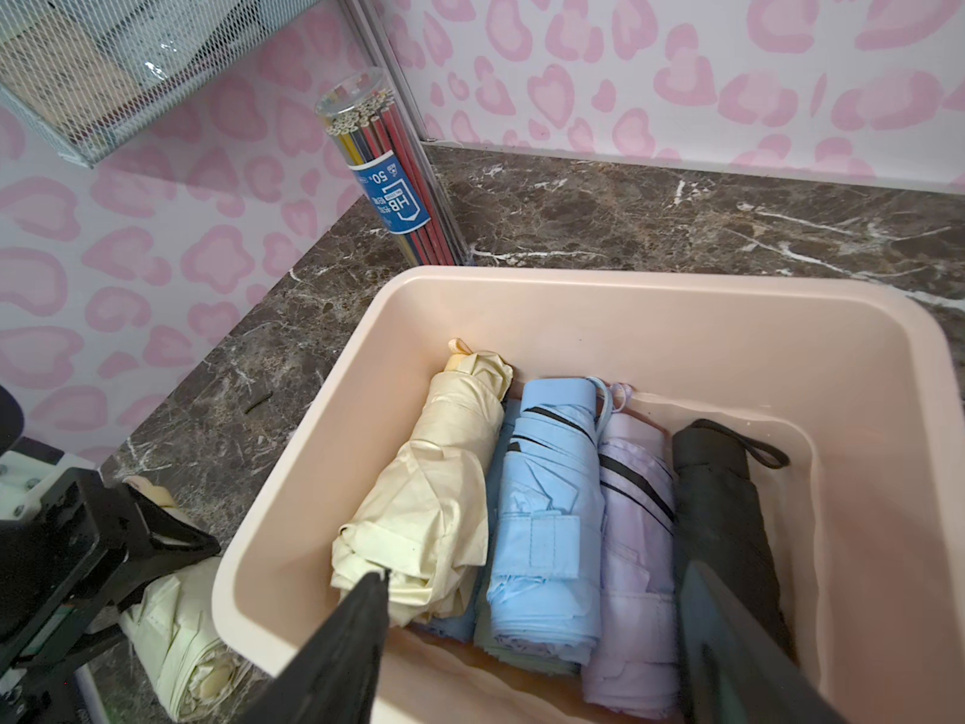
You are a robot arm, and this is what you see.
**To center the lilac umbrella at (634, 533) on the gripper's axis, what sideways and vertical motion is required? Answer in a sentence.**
The in-plane displacement from the gripper axis to the lilac umbrella at (634, 533) amounts to 65 millimeters right and 101 millimeters down.

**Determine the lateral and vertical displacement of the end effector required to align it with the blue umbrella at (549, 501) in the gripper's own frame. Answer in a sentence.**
In the gripper's frame, pointing the fingers straight at the blue umbrella at (549, 501) calls for a shift of 14 millimeters right and 79 millimeters down.

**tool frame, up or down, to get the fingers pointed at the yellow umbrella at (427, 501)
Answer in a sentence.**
In the gripper's frame, pointing straight at the yellow umbrella at (427, 501) requires the gripper to move down.

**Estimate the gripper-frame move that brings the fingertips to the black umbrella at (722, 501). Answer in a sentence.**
The TCP reaches the black umbrella at (722, 501) after a tool-frame translation of 118 millimeters right, 87 millimeters down and 120 millimeters forward.

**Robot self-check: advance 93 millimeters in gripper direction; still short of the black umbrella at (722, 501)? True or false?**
True

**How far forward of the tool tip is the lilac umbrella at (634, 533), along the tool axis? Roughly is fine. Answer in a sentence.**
In the gripper's forward direction, the gap from the tips to the lilac umbrella at (634, 533) measures 110 millimeters.

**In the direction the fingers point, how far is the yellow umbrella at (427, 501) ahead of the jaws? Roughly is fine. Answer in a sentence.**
For the fingertips to be even with the yellow umbrella at (427, 501), the arm must advance 99 millimeters.

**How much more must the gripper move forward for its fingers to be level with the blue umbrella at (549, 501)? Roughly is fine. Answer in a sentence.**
In the pointing direction, the distance still to close between the jaws and the blue umbrella at (549, 501) is 110 millimeters.

